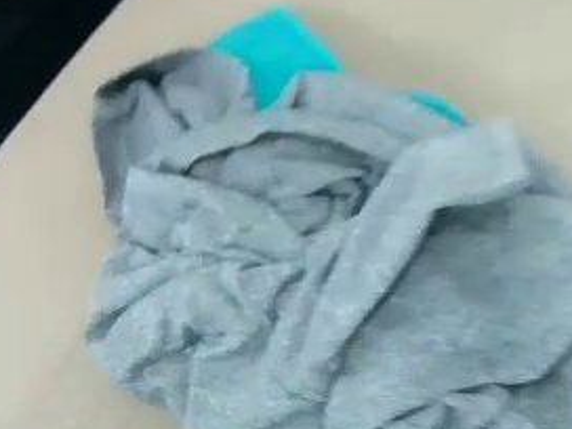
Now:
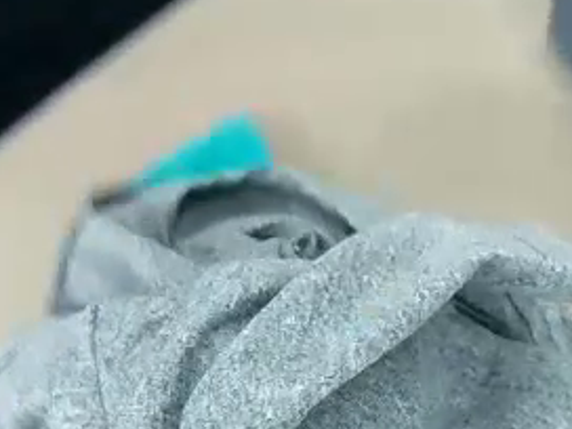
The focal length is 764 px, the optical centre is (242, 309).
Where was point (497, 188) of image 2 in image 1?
[537, 10]
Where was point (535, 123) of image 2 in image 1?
out of view
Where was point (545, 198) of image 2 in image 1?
out of view
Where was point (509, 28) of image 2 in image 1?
out of view
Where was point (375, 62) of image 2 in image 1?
out of view
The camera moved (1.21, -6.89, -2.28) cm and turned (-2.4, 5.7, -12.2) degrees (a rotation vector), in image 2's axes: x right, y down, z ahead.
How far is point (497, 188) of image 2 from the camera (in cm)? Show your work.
In image 1: (537, 10)
Lens distortion: too large to triangulate
Depth by eye ≈ 36.5 cm
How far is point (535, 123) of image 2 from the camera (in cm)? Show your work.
In image 1: out of view, so can't triangulate
Depth by eye ≈ 36.7 cm
